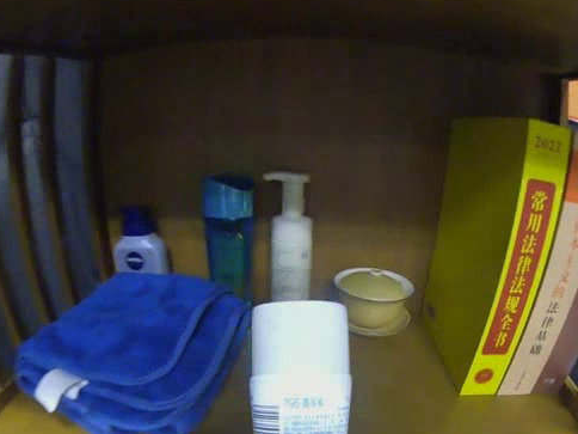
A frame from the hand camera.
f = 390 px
| pixel of the taller teal bottle | (228, 226) |
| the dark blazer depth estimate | Dark blazer not found. |
| folded blue towel pixel | (137, 352) |
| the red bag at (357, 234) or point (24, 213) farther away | No red bag visible. |
